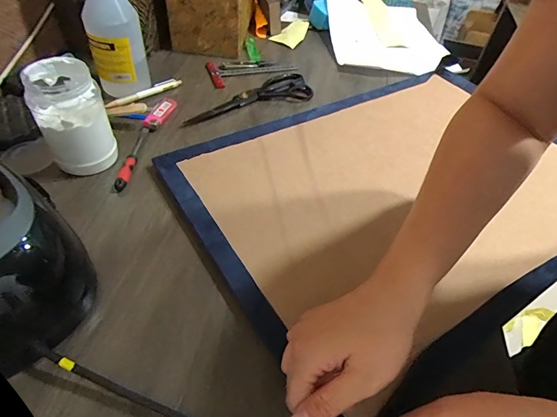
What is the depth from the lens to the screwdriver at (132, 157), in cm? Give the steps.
Opposite edges: (147, 127), (116, 193)
Actual span across the line of sight ≈ 10.1 cm
Span in pixels = sqrt((147 - 116)^2 + (193 - 127)^2) = 73 px
Focal length ≈ 370 px
Depth = focal length * actual span / span in pixels = 370 * 10.1 / 73 = 51.2 cm
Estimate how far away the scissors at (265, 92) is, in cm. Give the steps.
Opposite edges: (183, 122), (313, 94)
Actual span across the line of sight ≈ 23.2 cm
Span in pixels = sqrt((313 - 183)^2 + (122 - 94)^2) = 133 px
Depth = focal length * actual span / span in pixels = 370 * 23.2 / 133 = 64.5 cm
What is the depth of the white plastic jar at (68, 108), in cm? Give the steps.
Opposite edges: (43, 58), (101, 172)
Actual span across the line of sight ≈ 15.8 cm
Span in pixels = sqrt((101 - 43)^2 + (172 - 58)^2) = 128 px
Depth = focal length * actual span / span in pixels = 370 * 15.8 / 128 = 45.7 cm
